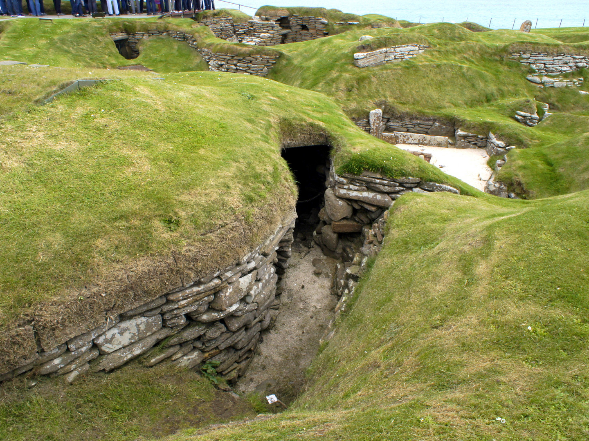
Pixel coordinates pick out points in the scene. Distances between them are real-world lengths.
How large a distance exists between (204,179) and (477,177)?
1481 centimetres

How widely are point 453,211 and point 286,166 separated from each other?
18.8 ft

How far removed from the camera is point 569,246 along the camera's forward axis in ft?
23.9

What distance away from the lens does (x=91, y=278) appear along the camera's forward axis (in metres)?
7.42

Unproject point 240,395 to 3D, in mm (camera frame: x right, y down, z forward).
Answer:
(-1379, 4484, 9458)

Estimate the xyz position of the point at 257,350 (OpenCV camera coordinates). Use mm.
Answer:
(-1127, 3942, 11212)

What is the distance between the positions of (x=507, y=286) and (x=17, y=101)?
46.6 ft

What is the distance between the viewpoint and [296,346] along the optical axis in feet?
37.3

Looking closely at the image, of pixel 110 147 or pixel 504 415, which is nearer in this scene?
pixel 504 415

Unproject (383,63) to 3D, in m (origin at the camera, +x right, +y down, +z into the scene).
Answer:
(6.56, -11.62, 27.17)

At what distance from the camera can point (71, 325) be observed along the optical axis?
23.1 ft

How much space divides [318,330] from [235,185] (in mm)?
5390

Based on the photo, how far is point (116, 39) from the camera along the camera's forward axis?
3267 cm

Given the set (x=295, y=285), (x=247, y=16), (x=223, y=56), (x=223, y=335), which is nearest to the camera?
(x=223, y=335)

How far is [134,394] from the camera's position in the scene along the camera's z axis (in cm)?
765

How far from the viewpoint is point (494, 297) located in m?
6.74

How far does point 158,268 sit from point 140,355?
2023mm

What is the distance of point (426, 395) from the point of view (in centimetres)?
527

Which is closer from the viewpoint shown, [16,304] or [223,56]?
[16,304]

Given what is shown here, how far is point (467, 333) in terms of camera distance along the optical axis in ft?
20.3

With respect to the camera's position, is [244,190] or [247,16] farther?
[247,16]

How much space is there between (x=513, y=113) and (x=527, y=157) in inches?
290

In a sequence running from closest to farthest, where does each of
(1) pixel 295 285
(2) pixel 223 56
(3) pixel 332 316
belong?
(3) pixel 332 316, (1) pixel 295 285, (2) pixel 223 56
